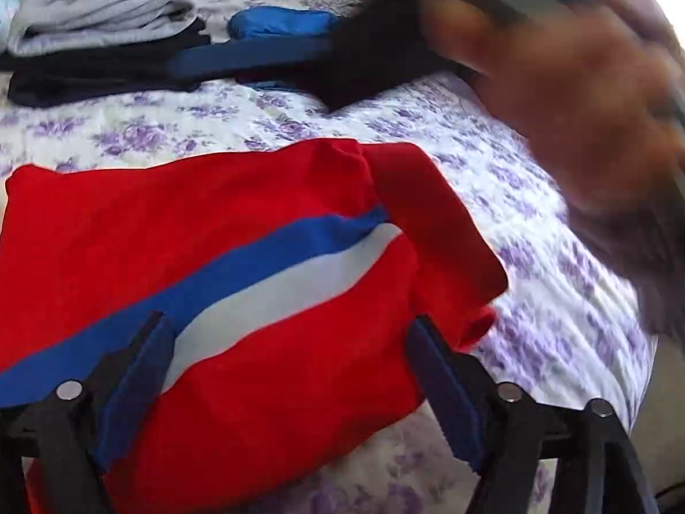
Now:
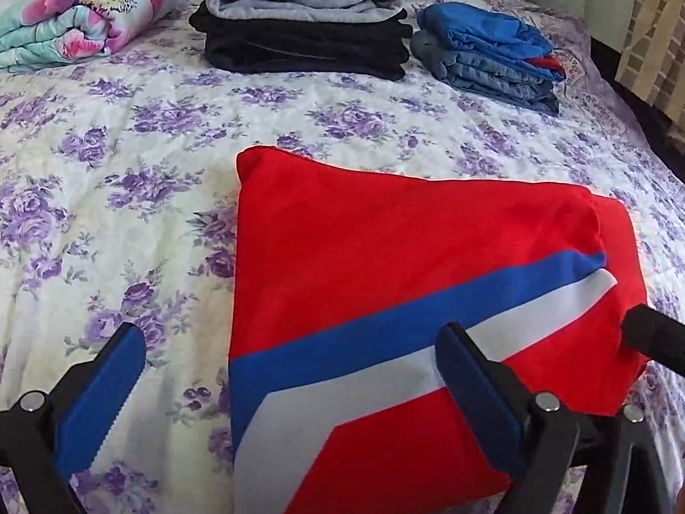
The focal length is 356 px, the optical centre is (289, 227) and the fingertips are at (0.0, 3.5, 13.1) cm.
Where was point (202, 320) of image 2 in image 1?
out of view
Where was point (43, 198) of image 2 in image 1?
out of view
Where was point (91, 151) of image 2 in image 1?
out of view
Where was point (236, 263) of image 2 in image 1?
out of view
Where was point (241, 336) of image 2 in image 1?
out of view
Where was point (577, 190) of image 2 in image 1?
[338, 144]
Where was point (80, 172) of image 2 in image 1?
out of view
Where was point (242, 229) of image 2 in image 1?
[0, 252]
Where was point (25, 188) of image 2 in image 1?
out of view
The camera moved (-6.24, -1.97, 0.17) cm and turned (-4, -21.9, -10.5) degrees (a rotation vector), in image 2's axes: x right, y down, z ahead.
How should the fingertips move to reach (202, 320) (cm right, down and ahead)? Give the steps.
In image 1: out of view, so can't triangulate
Depth by eye ~ 15.4 cm
Right of the camera ~ -4.0 cm
Down from the camera ~ 4.2 cm
Offset = (right, down, depth) - fingertips = (-4.0, 4.2, 15.4) - (0.0, 3.5, 13.1) = (-4.0, 0.7, 2.3) cm
Would closing now pinch that exact spot? no
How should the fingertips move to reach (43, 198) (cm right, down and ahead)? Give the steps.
In image 1: out of view, so can't triangulate
Depth by eye ~ 19.1 cm
Right of the camera ~ -16.1 cm
Down from the camera ~ -1.9 cm
Offset = (right, down, depth) - fingertips = (-16.1, -1.9, 19.1) - (0.0, 3.5, 13.1) = (-16.1, -5.4, 6.0) cm
Would closing now pinch that exact spot? no
